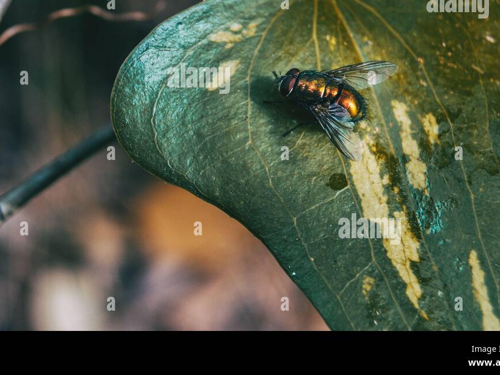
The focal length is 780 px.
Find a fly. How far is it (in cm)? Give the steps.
Location: (335, 99)
Opposite edges: (284, 96), (397, 71)
Span in the image = √((397 - 284)² + (96 - 71)²) = 116 px
Physical span ≈ 1.2 cm
Distance from the camera = focal length × physical span / span in the image = 780 × 1.2 / 116 = 8.1 cm
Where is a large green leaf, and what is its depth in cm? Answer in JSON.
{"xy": [394, 139], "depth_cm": 7.7}
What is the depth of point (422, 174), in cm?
7.5
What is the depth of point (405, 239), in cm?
7.3
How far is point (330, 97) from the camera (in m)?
0.083
